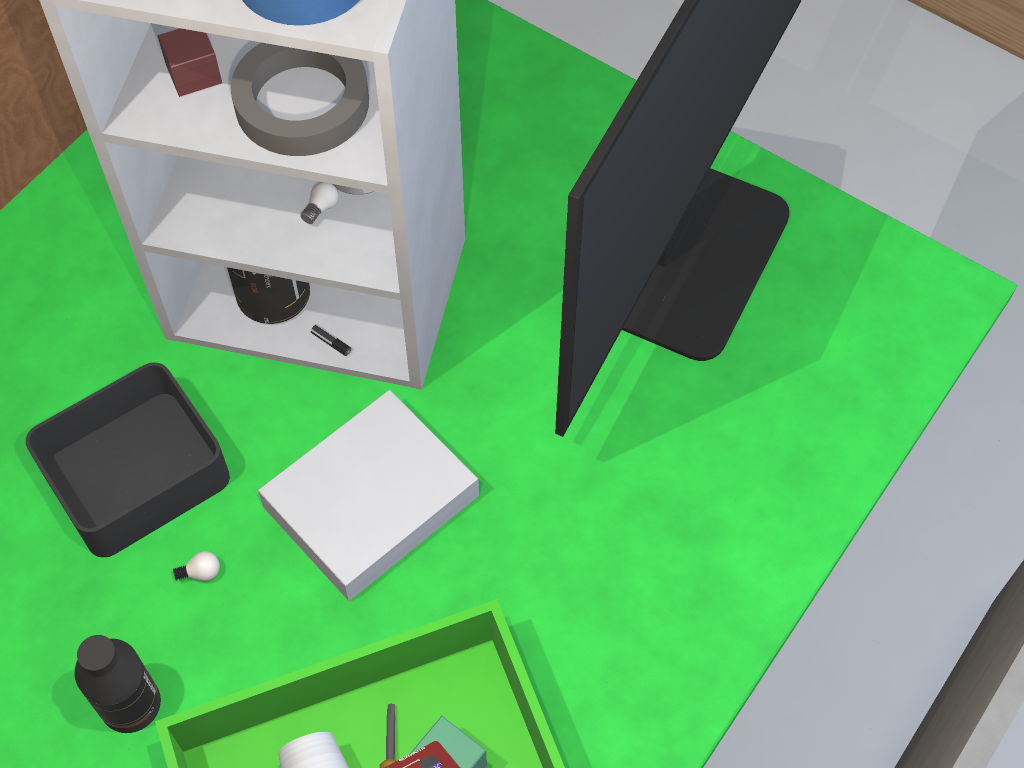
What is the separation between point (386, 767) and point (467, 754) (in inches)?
2.80

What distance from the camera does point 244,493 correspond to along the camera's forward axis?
1463mm

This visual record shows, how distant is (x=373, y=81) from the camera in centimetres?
128.8

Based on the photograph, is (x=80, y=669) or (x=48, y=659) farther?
(x=48, y=659)

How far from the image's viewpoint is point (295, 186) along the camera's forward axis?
4.691ft

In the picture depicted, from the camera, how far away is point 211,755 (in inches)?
52.67

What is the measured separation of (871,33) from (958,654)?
1084mm

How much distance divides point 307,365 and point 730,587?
0.462m

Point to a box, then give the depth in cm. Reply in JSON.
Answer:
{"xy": [369, 494], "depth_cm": 142.1}

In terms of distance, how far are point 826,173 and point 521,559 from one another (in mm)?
1239

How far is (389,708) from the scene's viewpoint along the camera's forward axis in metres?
1.351

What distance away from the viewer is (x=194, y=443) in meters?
1.486

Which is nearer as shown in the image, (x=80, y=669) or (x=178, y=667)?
(x=80, y=669)

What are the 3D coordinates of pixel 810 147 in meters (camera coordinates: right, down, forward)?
(0.476, -0.377, 2.483)

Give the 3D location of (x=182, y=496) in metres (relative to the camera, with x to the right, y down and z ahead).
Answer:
(-0.302, 0.103, 1.428)

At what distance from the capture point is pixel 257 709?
132.0cm

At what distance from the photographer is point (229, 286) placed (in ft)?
5.129

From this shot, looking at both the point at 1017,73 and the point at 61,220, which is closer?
the point at 61,220

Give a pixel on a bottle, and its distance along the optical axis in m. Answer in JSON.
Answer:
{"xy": [116, 683], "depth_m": 1.266}
